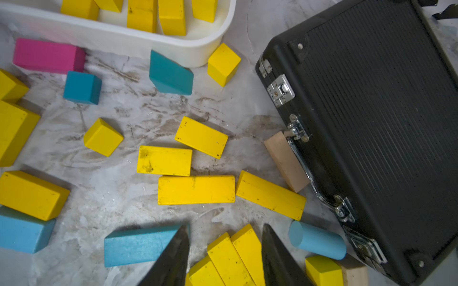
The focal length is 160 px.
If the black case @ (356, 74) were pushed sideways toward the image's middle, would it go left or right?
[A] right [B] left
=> B
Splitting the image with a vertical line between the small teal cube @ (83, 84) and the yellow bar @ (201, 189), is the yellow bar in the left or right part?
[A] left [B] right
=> B
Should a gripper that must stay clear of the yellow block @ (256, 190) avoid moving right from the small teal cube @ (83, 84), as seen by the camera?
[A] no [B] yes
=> B
